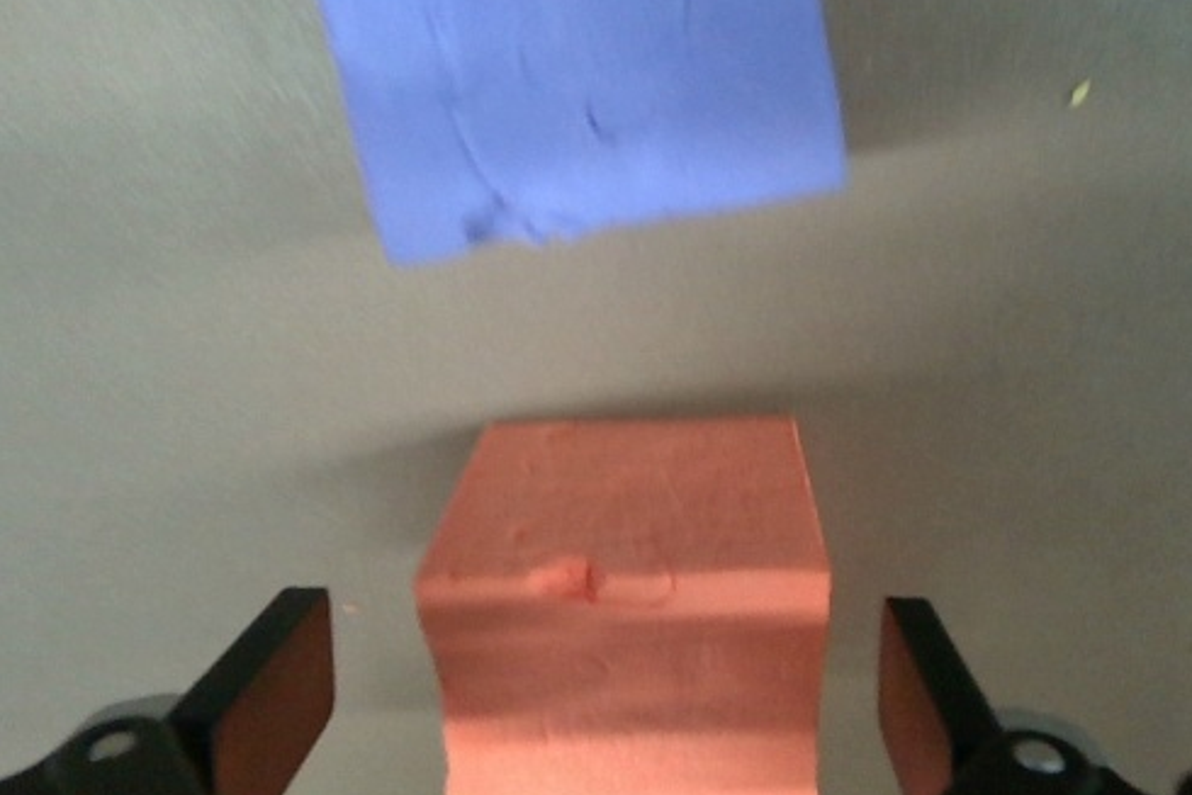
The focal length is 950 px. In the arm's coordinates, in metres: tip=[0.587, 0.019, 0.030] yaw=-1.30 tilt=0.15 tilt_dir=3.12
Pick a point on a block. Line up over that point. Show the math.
Block: pixel (623, 587)
Going straight down, the gripper lands at: (607, 651)
Offset right in the picture ≈ 0.006 m
Offset up in the picture ≈ 0.026 m
Picture right, in the arm's axes = (cos(yaw), sin(yaw)) = (cos(-1.30), sin(-1.30)) = (0.267, -0.964)
Picture up, in the arm's axes = (-sin(yaw), cos(yaw)) = (0.964, 0.267)
Move = offset right × picture right + offset up × picture up = 0.006 × (0.267, -0.964) + 0.026 × (0.964, 0.267) = (0.027, 0.001) m
Target = tip + move = (0.587, 0.019) + (0.027, 0.001) = (0.614, 0.020) m
Distance to move = √(0.027² + 0.001²) = 0.027 m
Lined up before moving (within 0.02 m)? 0.027 ≥ 0.02, so no
